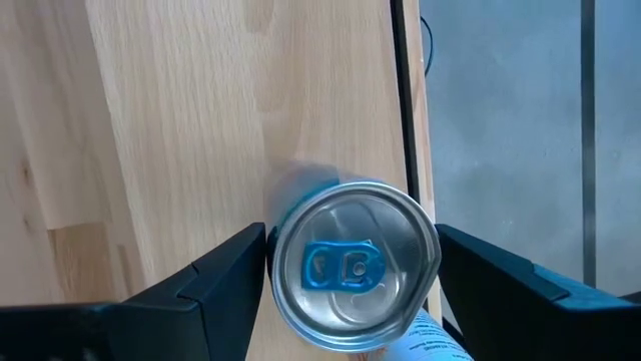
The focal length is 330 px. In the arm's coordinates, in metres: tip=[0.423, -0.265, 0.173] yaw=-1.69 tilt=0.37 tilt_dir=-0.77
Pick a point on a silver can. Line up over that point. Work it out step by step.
Silver can: pixel (355, 257)
Going straight down, the gripper lands at: (358, 236)
Offset right in the picture ≈ -0.005 m
Offset up in the picture ≈ -0.004 m
Picture right, in the arm's axes = (cos(yaw), sin(yaw)) = (cos(-1.69), sin(-1.69)) = (-0.119, -0.993)
Picture up, in the arm's axes = (-sin(yaw), cos(yaw)) = (0.993, -0.119)
Move = offset right · picture right + offset up · picture up = -0.005 · (-0.119, -0.993) + (-0.004) · (0.993, -0.119) = (-0.003, 0.005) m
Goal = tip + move = (0.423, -0.265) + (-0.003, 0.005) = (0.420, -0.260) m
Length of the move = √((-0.003)² + 0.005²) = 0.006 m
Lined up before the move (within 0.02 m)? 0.006 < 0.02, so yes
